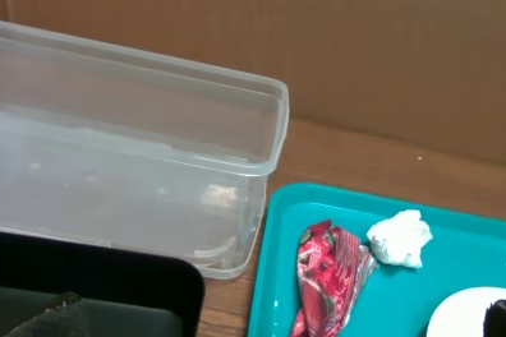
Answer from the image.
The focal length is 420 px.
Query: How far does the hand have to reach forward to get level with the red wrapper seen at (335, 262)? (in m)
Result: 0.198 m.
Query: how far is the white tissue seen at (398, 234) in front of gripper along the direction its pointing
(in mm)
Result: 234 mm.
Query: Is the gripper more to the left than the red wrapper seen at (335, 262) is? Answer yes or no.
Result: Yes.
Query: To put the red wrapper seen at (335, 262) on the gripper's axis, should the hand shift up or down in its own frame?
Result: Down.
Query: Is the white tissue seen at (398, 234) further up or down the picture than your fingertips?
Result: Up.
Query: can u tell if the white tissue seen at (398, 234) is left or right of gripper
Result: Right.
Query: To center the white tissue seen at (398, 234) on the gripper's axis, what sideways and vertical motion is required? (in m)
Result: Right by 0.098 m, down by 0.141 m.
